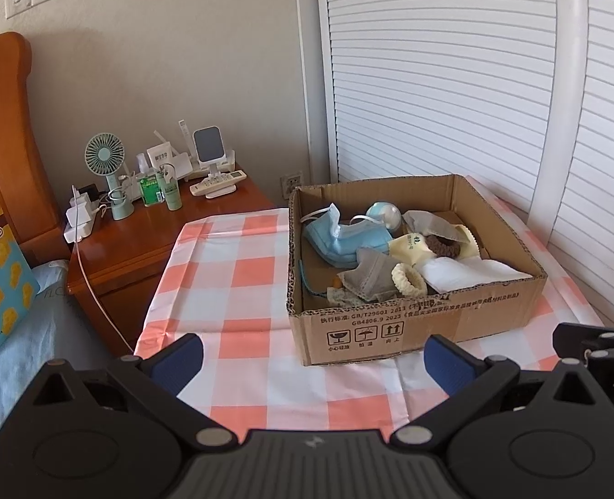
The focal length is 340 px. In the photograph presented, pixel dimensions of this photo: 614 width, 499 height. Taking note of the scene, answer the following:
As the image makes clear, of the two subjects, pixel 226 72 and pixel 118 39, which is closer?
pixel 118 39

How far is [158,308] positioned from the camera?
40.6 centimetres

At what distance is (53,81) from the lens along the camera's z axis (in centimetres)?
64.4

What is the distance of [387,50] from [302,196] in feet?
1.619

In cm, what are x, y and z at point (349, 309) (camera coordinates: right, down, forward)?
(3.5, 4.9, 27.4)

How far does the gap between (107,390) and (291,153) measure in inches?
43.31

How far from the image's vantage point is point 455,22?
1.604 ft

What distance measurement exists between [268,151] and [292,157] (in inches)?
3.63

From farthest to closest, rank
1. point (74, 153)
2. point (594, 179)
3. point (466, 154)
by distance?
1. point (74, 153)
2. point (466, 154)
3. point (594, 179)

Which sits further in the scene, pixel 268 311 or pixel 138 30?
pixel 138 30

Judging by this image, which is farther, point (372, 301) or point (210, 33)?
point (210, 33)

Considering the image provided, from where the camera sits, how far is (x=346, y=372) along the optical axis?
0.313 m

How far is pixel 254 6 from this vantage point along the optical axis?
2.640 feet

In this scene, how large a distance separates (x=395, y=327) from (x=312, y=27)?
96.5cm

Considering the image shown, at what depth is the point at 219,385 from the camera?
31.2 centimetres

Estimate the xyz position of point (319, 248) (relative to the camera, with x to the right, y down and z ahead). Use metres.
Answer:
(0.016, -0.002, 0.423)

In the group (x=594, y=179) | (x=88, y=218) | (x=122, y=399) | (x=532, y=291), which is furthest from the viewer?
(x=88, y=218)

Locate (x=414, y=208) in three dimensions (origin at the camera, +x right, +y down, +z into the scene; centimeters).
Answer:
(16.4, -6.3, 50.1)

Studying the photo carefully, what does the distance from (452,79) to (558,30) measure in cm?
27.7

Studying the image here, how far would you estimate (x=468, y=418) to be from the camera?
0.063 meters

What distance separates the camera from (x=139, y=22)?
2.260ft

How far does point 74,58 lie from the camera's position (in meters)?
0.647

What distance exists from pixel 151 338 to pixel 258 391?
154 mm
